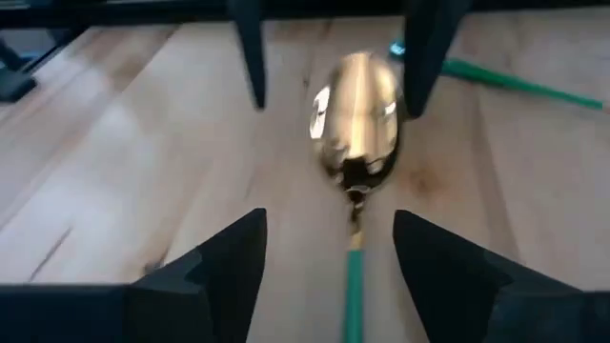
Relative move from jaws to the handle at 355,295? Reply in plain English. 7 mm to the right, 20 mm down and 14 mm back in the gripper frame.
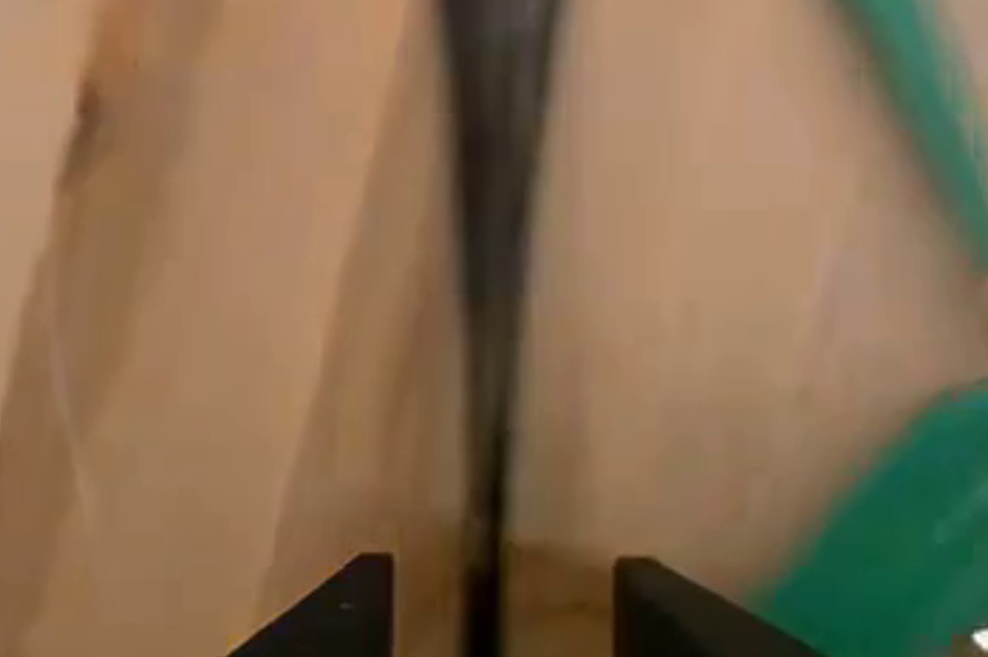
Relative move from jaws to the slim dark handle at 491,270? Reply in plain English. 1 mm to the left, 38 mm up and 16 mm forward in the gripper frame.
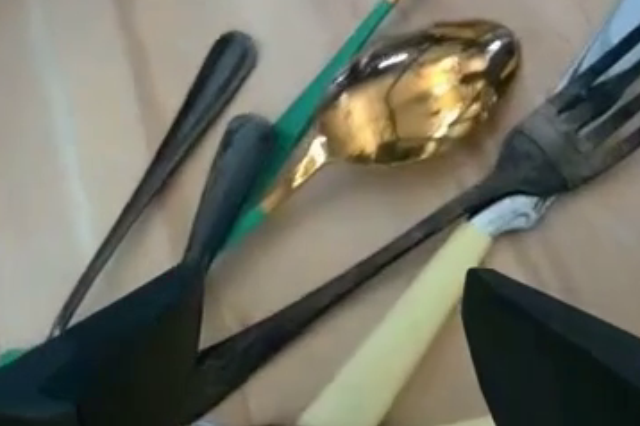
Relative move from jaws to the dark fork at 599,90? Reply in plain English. 80 mm to the right, 28 mm up and 67 mm forward in the gripper frame.
